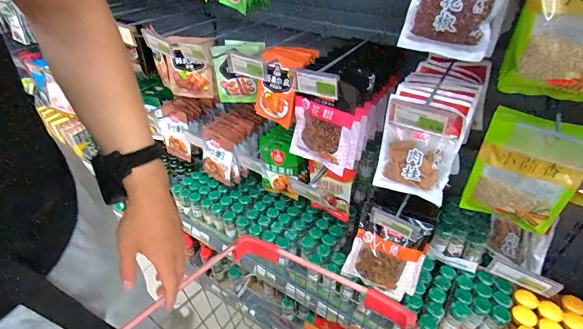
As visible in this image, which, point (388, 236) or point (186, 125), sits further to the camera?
point (186, 125)

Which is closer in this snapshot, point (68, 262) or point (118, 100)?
point (118, 100)

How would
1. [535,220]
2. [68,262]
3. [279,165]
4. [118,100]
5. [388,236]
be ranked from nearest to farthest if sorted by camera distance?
1. [118,100]
2. [68,262]
3. [535,220]
4. [388,236]
5. [279,165]

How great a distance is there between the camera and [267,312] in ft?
3.405

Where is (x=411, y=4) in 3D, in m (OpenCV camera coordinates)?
(0.195, -0.259, 0.520)

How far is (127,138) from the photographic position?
0.402 m

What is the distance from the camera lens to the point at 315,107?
66.5cm

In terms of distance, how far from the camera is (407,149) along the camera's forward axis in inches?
22.91

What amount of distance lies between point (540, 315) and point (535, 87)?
0.575m

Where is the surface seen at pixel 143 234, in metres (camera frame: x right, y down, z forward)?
(-0.191, 0.090, 0.414)

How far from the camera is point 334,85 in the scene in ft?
1.829

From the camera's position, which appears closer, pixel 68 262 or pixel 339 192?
pixel 68 262

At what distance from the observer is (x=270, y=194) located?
1035 millimetres

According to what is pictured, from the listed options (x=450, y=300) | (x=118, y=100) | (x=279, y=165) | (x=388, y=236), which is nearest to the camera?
(x=118, y=100)

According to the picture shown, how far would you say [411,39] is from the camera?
1.716 ft

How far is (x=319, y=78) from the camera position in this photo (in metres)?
0.559

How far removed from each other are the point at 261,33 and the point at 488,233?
0.810 meters

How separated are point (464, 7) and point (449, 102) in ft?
0.479

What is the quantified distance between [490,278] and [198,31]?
1.081 metres

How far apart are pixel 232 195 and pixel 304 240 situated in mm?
285

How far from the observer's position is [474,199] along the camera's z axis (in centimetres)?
60.0

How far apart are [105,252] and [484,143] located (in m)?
0.659

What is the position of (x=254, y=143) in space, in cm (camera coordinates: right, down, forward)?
(-11.4, -6.6, 99.8)
